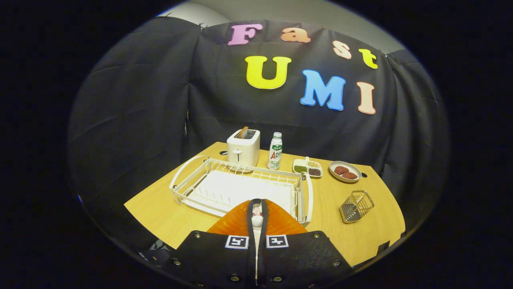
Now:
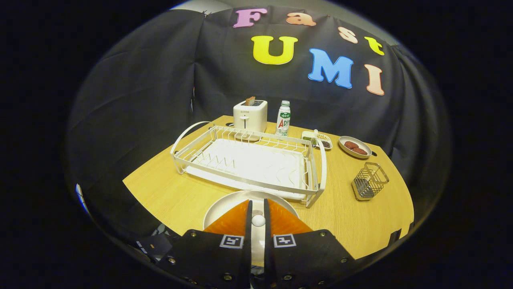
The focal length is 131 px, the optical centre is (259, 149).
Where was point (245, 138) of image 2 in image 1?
[238, 170]
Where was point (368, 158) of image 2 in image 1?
[357, 182]
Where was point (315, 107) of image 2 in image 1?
[306, 132]
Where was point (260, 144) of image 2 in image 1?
[253, 177]
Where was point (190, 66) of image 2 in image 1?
[184, 88]
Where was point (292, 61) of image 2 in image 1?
[285, 84]
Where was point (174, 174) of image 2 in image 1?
[174, 203]
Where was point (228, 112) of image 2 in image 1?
[222, 138]
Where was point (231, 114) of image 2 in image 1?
[224, 141]
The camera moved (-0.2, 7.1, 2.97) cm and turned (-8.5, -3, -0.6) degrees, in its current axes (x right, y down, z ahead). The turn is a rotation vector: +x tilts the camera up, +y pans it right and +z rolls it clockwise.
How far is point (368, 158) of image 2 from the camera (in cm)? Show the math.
In image 1: (357, 182)
Lens distortion: too large to triangulate
Depth ≈ 51.2 cm
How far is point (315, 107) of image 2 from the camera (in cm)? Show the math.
In image 1: (306, 132)
Lens distortion: too large to triangulate
Depth ≈ 82.2 cm
